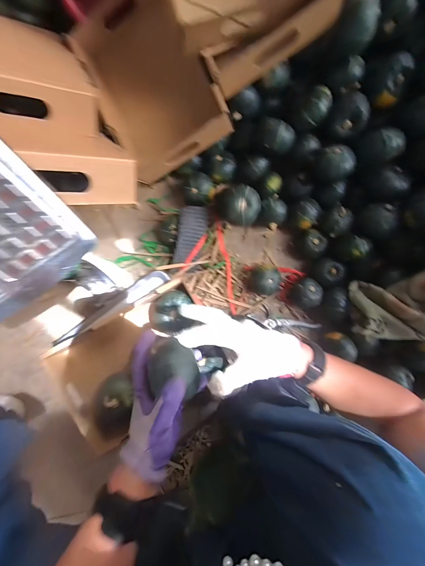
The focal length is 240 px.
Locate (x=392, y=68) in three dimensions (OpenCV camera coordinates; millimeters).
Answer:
(327, -391, 430)

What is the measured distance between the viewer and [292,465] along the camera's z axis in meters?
0.23

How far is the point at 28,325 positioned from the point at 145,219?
389 millimetres

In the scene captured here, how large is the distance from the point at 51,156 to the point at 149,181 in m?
0.24

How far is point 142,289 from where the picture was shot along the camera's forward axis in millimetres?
515

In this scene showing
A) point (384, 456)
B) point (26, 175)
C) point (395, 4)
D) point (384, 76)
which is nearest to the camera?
point (384, 456)

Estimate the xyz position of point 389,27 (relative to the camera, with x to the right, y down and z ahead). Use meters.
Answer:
(0.297, -0.429, 0.397)

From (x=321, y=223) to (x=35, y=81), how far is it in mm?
575

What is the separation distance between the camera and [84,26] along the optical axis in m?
0.46

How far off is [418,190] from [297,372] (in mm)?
431

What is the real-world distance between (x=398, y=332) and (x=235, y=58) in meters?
0.60

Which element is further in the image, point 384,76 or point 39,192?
point 384,76

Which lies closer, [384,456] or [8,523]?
[384,456]

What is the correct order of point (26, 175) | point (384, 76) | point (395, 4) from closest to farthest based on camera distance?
point (26, 175)
point (395, 4)
point (384, 76)

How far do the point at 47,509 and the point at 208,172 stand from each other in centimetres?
83.5

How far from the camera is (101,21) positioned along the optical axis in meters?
0.46

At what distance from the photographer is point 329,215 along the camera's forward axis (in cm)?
53.6

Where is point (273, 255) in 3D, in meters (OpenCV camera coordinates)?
(0.159, -0.071, 0.617)

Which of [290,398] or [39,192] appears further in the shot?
[290,398]

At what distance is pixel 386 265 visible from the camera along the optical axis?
0.51 m

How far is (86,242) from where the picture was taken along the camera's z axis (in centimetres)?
29.9

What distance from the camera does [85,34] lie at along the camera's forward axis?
464mm

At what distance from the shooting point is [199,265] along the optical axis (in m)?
0.60
